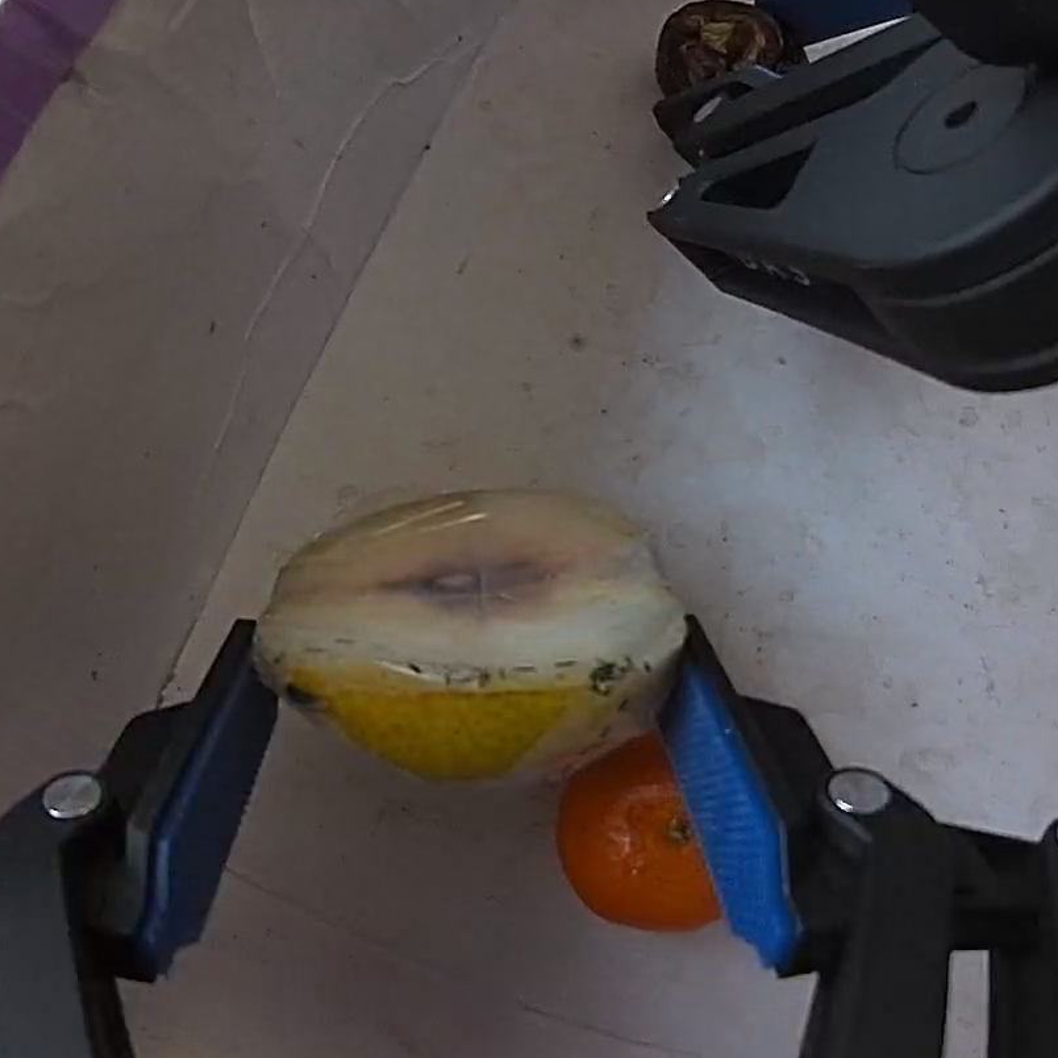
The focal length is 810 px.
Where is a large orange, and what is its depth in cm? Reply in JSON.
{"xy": [629, 845], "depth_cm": 12.1}
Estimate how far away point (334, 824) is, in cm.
14.9
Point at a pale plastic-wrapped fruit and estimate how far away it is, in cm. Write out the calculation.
Location: (475, 637)
Edges: (257, 635), (683, 635)
Apparent size = 683 - 257 = 426 px
True size ≈ 5.8 cm
Depth = focal length · true size / apparent size = 810 · 5.8 / 426 = 11.0 cm
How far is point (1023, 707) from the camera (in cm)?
14.2
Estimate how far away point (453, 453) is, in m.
0.168
